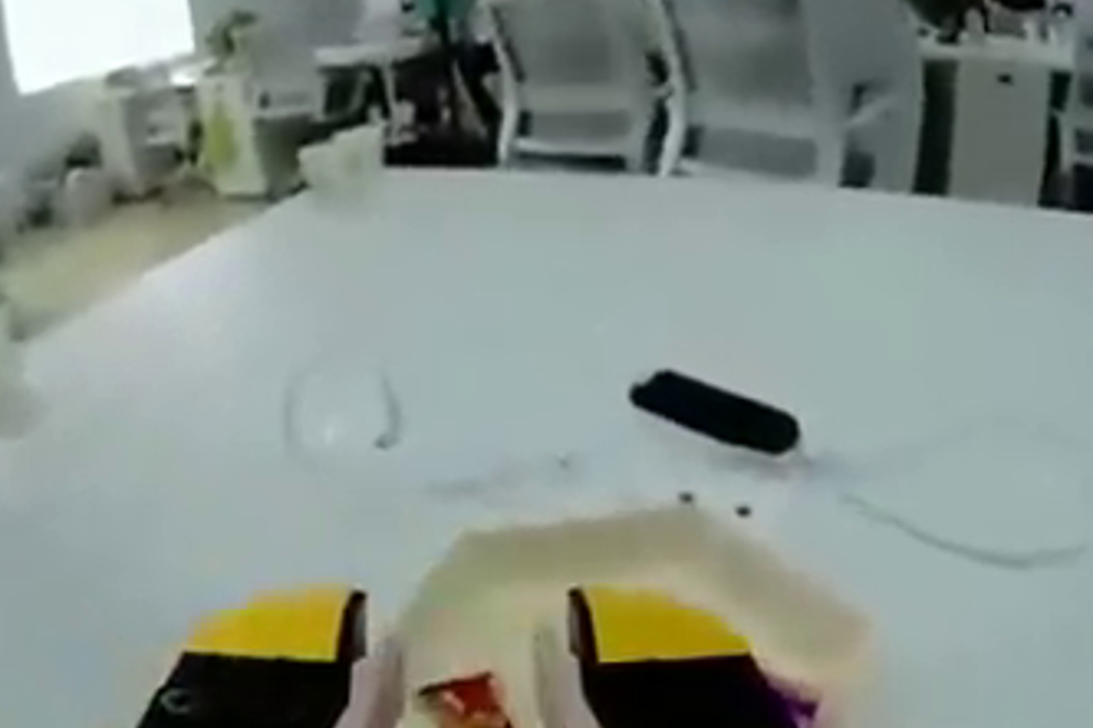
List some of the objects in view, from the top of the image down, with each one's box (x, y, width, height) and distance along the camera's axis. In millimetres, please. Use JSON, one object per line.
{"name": "white office chair", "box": [234, 20, 92, 102], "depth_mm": 3662}
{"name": "white cabinet", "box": [948, 59, 105, 145], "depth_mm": 1876}
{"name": "white cabinet", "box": [198, 69, 111, 129], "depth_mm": 3620}
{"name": "black oblong device", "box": [629, 369, 171, 86], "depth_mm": 400}

